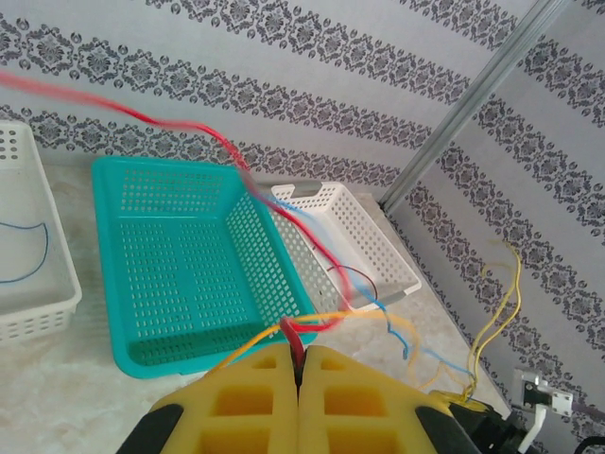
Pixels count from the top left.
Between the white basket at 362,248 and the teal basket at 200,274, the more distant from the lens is the white basket.
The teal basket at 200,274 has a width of 26.0 cm.
